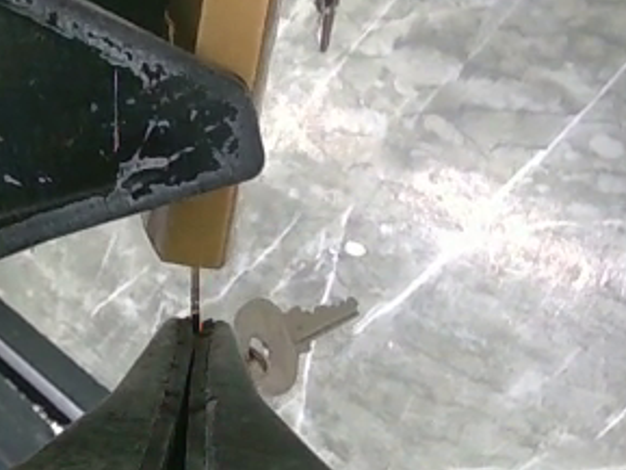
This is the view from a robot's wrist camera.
Could you check if the spot at 87,356 is closer to the camera than 20 centimeters? Write 1 for yes and 0 for no.
Answer: 0
Compute the depth of the spot at 126,126 in camera coordinates. Give it in centimeters. Digits only.
Answer: 10.2
how far away is the spot at 527,135 from the camera in this shot
Give it in centimeters. Digits only.
Answer: 28.5
depth from camera for the spot at 447,466
Give it in centimeters. Digits only.
Answer: 31.9
Does the spot at 596,367 lie beyond 14 centimeters of the camera? Write 1 for yes and 0 for no.
Answer: 1
distance from the spot at 447,466 to the spot at 22,118? Give it in centimeters. Digits only.
Answer: 25.5
